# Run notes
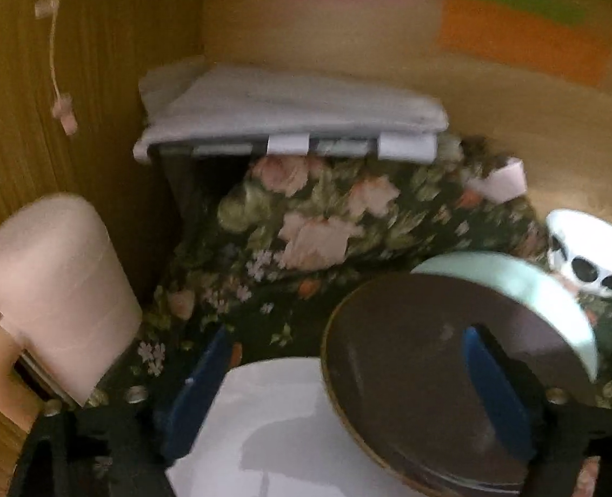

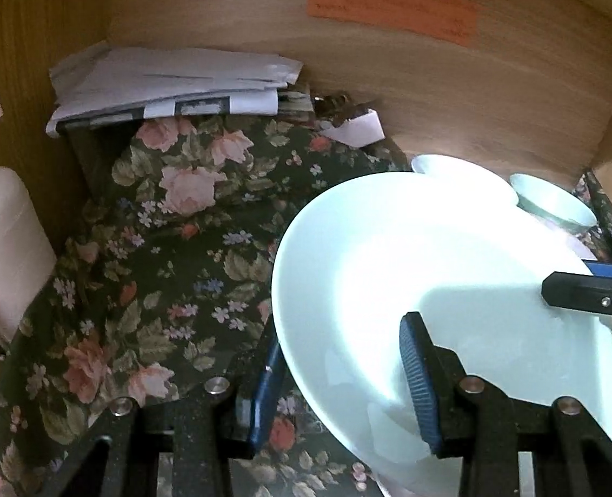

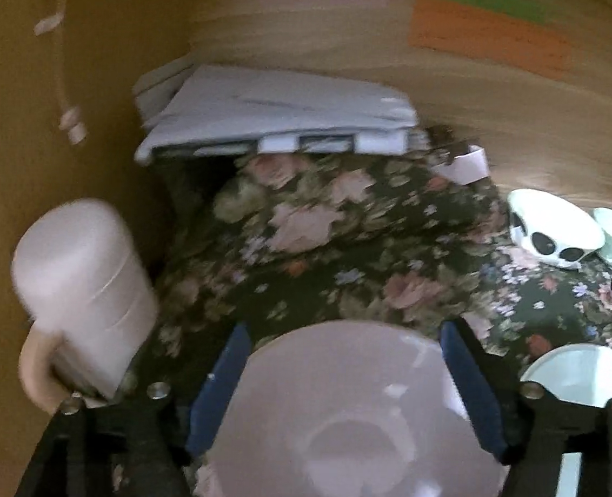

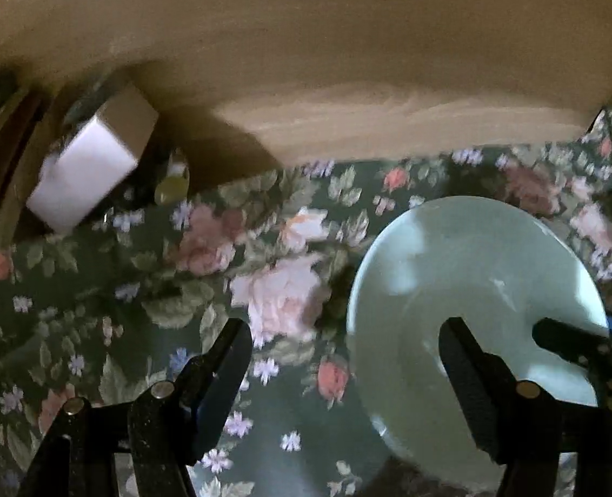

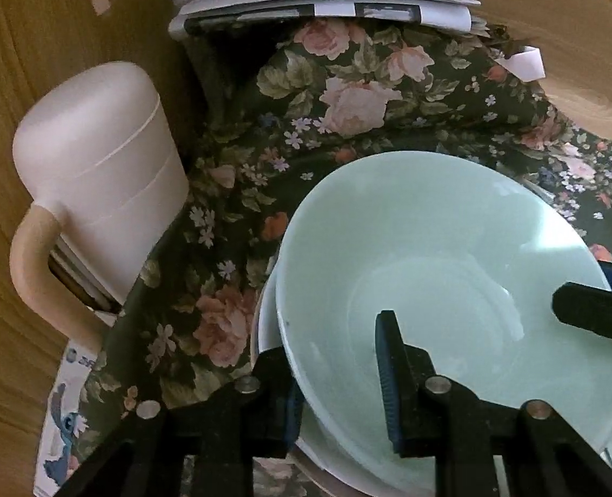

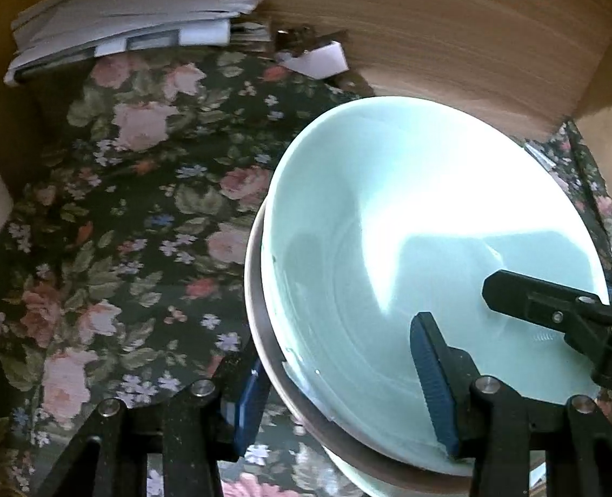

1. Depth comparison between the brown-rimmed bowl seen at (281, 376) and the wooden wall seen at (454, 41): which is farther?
the wooden wall
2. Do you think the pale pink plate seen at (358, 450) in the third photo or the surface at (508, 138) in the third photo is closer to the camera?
the pale pink plate seen at (358, 450) in the third photo
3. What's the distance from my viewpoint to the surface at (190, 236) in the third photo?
around 11.2 inches
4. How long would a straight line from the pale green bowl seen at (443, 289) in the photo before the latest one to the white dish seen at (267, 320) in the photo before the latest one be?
around 3.0 inches
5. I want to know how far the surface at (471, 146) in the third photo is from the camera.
around 12.5 inches
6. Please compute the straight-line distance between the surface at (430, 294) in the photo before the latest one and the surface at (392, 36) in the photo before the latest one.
around 7.4 inches
